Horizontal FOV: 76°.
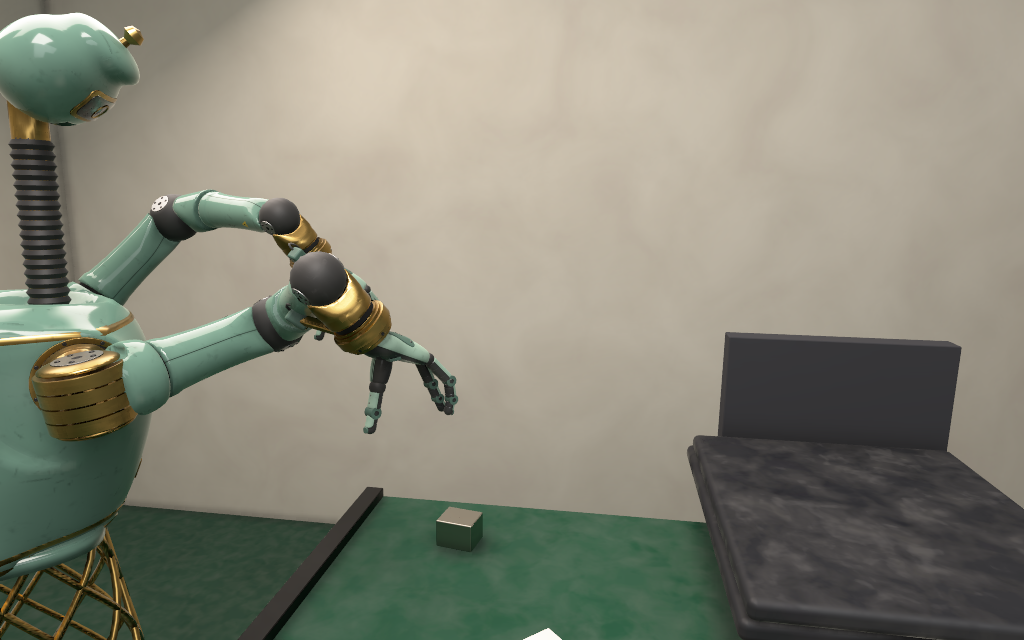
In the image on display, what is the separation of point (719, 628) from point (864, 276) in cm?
162.8

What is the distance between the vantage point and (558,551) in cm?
96.0

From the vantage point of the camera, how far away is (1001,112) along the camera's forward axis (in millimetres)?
1937

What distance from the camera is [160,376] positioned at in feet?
2.306

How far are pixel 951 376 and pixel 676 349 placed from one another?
1237 mm

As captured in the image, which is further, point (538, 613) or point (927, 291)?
point (927, 291)

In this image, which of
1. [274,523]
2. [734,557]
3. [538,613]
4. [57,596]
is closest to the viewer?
[734,557]

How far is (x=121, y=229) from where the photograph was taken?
243.5 cm

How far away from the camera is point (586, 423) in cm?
230.2

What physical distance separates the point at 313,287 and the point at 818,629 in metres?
0.579

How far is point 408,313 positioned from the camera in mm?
2327

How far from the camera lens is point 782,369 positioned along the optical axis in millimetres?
1010

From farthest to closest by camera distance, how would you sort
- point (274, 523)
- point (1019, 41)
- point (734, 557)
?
point (274, 523)
point (1019, 41)
point (734, 557)

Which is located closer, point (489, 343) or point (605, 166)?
point (605, 166)

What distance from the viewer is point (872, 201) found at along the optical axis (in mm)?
2033

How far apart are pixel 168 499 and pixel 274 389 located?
0.681m

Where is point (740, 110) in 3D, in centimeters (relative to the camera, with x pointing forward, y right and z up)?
(204.2, 71.0, 65.1)

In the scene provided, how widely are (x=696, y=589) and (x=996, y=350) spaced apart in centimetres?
175.9

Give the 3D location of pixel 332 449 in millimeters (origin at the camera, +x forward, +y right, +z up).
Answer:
(2470, -675, -487)

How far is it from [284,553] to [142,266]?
1617 mm

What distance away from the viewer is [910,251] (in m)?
2.043

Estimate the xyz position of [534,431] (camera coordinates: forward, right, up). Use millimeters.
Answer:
(2337, 80, -396)
